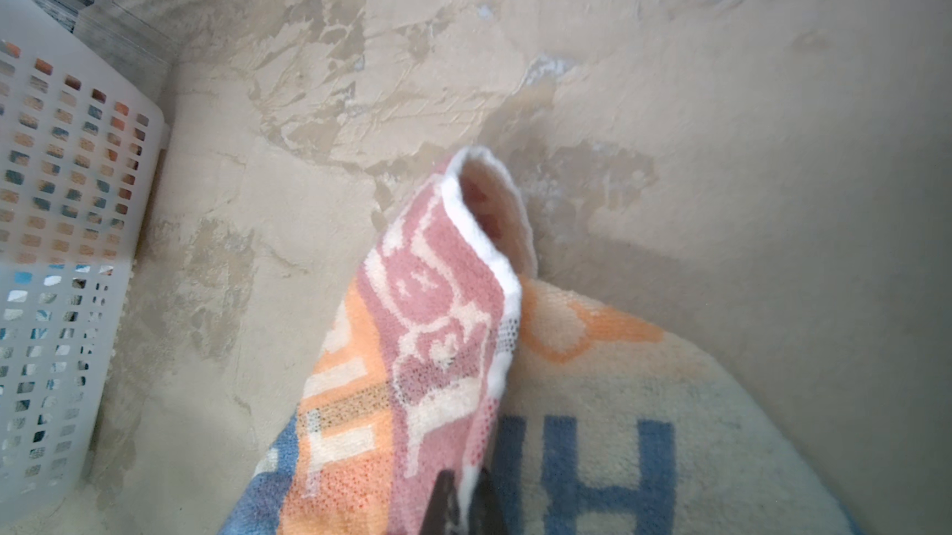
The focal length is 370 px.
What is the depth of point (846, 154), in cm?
11.1
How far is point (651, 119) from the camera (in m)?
0.136
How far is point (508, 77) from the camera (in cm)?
16.5
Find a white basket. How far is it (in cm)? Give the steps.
Position in the image: (50, 131)
Endpoints: (51, 18), (51, 501)
Apparent size = 501 - 18 = 483 px
True size ≈ 28.7 cm
Distance from the camera = focal length * true size / apparent size = 370 * 28.7 / 483 = 22.0 cm
